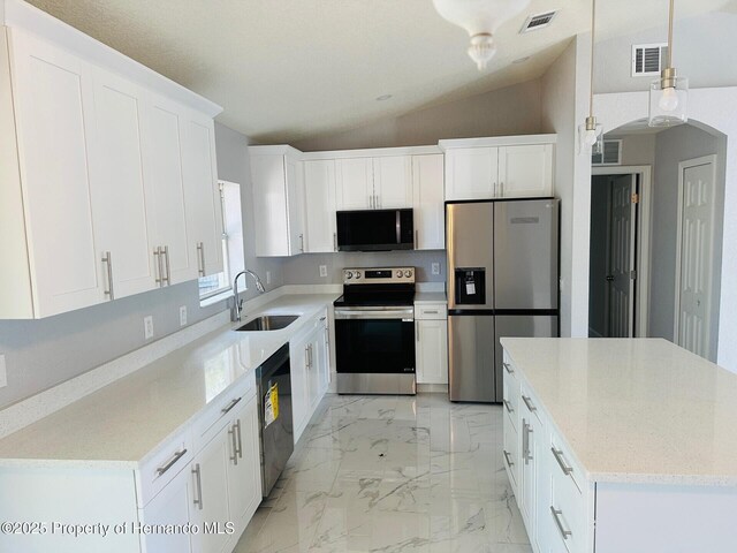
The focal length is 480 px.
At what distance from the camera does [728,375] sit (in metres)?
2.05

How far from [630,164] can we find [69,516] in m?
5.24

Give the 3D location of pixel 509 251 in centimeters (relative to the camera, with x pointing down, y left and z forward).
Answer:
(-20, -115, 395)

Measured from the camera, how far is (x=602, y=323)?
5.99 metres

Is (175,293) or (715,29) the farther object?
(715,29)

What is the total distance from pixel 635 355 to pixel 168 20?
8.64ft

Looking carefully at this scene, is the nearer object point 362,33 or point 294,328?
point 362,33

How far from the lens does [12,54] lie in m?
1.41

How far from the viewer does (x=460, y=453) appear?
10.8 ft

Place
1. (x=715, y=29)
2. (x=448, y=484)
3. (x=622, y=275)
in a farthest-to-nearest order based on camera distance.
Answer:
1. (x=622, y=275)
2. (x=715, y=29)
3. (x=448, y=484)

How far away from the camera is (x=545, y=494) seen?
6.19ft

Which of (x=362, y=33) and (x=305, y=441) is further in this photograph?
(x=305, y=441)

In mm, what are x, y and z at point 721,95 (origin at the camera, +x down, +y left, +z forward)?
(-1322, -2573, 3516)

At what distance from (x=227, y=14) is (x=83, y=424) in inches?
69.5

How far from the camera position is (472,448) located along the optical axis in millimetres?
3369

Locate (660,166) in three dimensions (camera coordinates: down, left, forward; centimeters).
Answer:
(-108, -287, 475)

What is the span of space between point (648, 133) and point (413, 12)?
3375mm

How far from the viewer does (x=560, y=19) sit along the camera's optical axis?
314cm

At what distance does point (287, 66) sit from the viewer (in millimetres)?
2848

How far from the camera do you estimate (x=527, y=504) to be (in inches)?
86.4

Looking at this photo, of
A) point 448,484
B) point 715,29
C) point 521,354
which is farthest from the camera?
point 715,29

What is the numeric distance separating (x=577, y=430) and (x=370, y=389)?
2.98 metres

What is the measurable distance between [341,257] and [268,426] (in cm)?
252
